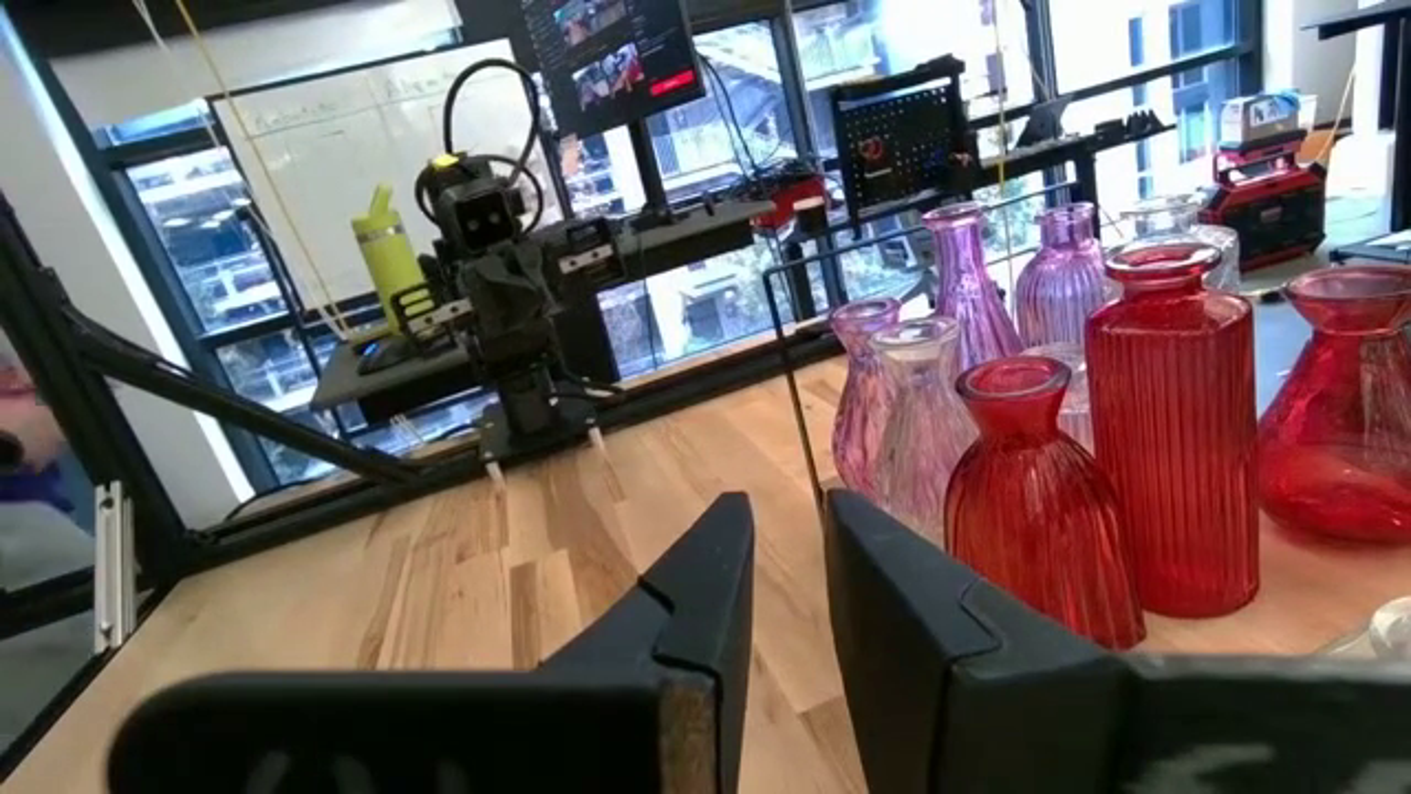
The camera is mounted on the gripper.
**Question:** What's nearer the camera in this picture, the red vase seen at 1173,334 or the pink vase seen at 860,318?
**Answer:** the red vase

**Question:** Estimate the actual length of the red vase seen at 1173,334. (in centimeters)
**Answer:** 13.8 centimeters

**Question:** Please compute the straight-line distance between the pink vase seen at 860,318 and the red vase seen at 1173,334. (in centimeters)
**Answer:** 14.2 centimeters

